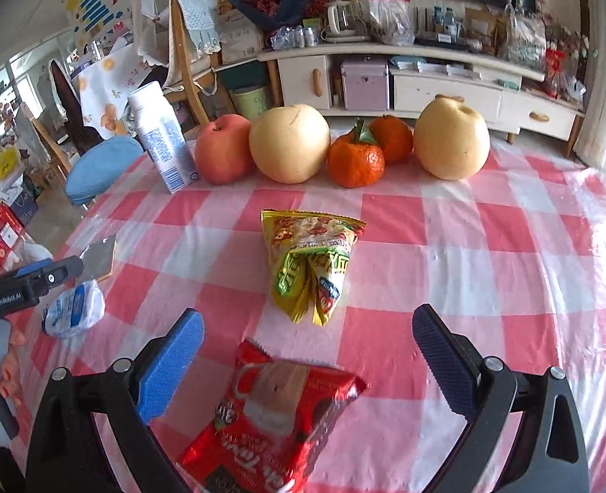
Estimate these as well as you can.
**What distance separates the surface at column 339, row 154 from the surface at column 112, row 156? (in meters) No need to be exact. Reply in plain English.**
They're about 0.67 m apart.

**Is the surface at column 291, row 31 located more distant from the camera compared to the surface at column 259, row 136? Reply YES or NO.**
YES

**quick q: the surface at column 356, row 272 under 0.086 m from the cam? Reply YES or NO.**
NO

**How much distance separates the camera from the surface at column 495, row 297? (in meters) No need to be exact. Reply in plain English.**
0.15 m from the camera.

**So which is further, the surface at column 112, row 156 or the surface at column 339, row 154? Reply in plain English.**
The surface at column 112, row 156 is deeper.

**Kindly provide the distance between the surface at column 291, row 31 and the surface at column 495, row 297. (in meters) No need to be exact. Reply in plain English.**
1.29 m

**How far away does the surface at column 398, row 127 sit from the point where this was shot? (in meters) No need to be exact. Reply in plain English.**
About 0.23 m from the camera.

